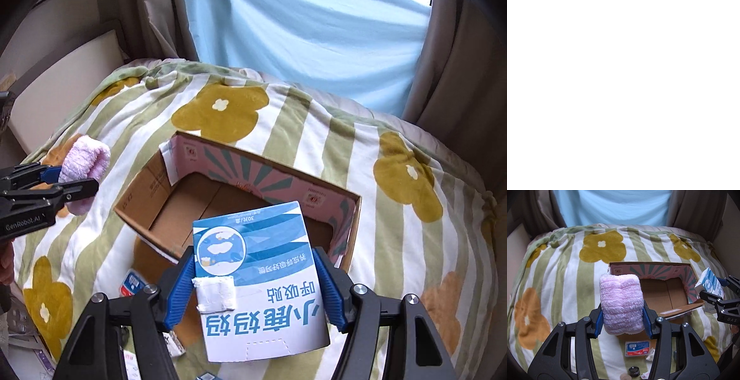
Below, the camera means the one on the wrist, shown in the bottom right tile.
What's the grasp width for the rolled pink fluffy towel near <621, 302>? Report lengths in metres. About 0.048 m, judging by the image.
